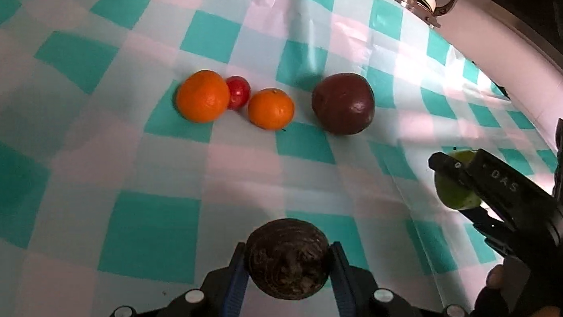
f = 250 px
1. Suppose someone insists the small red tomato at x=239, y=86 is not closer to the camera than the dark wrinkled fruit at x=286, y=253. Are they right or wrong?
right
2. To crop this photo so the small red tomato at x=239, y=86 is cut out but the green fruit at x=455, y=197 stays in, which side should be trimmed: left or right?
left
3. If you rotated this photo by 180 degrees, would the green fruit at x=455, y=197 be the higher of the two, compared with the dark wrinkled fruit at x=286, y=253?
no
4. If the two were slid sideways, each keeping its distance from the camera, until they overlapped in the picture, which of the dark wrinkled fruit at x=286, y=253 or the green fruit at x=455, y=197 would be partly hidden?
the green fruit
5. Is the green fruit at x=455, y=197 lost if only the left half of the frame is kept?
yes
